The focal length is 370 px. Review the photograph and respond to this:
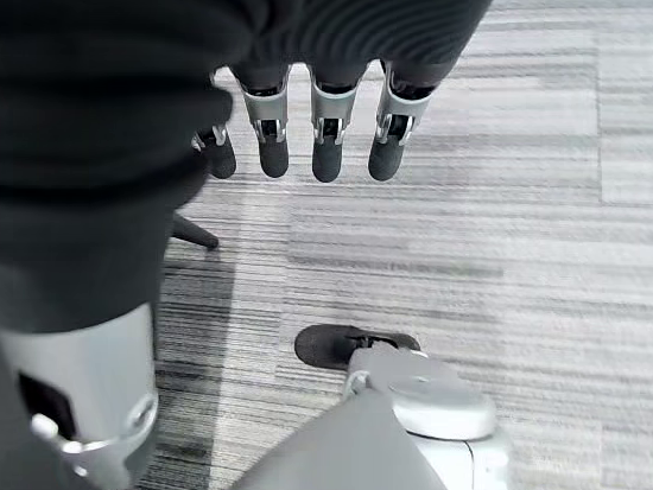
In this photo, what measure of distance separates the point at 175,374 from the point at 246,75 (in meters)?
0.575

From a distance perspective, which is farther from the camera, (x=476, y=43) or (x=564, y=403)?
(x=476, y=43)

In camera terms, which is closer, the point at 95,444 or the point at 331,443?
the point at 95,444

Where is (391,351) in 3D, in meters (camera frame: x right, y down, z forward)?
(0.055, 0.093, 0.325)

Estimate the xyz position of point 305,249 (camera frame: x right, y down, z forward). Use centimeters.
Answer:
(-3.4, 0.8, 60.4)

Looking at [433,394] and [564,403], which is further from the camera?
[564,403]

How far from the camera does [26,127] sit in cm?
4.4

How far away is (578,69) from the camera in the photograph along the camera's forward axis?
61.8cm

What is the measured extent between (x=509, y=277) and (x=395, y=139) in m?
0.477

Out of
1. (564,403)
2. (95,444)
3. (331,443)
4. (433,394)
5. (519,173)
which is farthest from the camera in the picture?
(519,173)

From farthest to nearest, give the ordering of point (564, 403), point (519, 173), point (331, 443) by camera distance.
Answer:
point (519, 173) > point (564, 403) > point (331, 443)

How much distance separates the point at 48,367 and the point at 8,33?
0.052 meters

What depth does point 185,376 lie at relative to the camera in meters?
0.580

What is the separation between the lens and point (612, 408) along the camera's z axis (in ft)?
1.706

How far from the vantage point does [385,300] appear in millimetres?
575

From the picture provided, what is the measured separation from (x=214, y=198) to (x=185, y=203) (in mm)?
600

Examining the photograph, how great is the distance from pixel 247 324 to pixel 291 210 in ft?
0.656

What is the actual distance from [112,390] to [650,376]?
0.672 metres

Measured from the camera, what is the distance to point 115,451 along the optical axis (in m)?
0.079

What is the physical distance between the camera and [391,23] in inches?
2.89

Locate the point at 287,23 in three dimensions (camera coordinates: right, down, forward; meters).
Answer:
(-0.007, -0.040, 0.069)

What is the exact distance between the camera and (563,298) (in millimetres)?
554

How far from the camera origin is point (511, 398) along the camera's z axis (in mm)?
533
